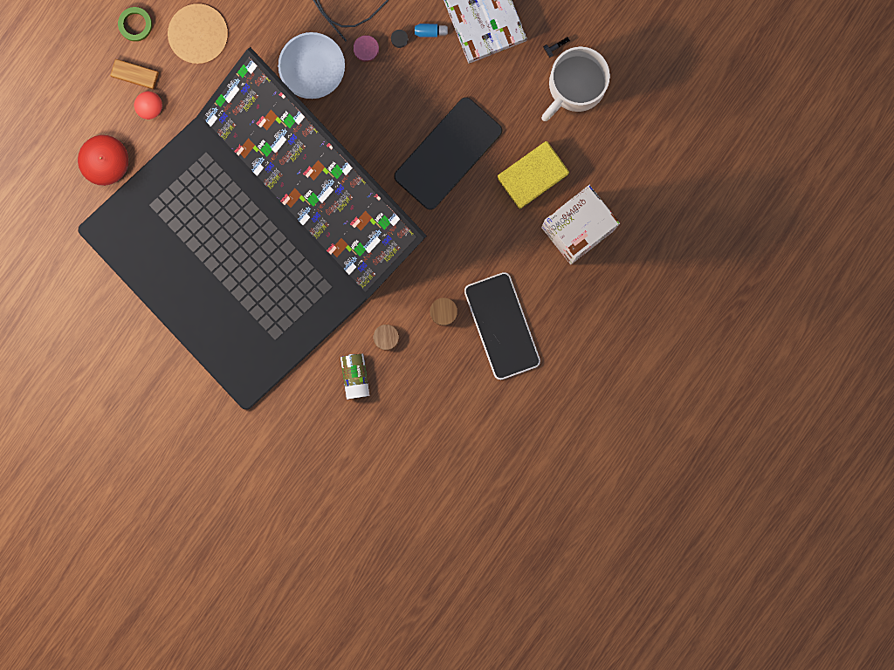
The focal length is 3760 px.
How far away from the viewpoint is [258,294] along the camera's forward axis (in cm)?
535.1

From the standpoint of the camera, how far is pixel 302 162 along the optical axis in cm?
524.9

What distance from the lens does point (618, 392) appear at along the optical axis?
536.0 cm

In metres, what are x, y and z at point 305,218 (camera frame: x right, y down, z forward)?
(-0.201, -0.165, 5.332)

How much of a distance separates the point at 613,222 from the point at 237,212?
0.561 m

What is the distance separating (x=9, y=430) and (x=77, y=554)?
201mm

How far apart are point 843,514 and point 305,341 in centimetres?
80.5

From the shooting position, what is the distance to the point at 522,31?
5337 millimetres

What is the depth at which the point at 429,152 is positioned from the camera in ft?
17.589

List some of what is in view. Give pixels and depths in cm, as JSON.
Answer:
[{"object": "cylinder", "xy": [366, 48], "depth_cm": 535.1}, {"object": "mug", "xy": [577, 80], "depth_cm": 536.8}]

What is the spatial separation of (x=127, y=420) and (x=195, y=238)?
277 millimetres

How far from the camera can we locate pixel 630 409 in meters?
5.359

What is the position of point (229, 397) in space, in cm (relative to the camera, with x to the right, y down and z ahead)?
(-31.0, 8.9, 536.0)

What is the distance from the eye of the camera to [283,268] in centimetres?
535.2

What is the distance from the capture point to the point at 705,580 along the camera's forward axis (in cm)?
535.3
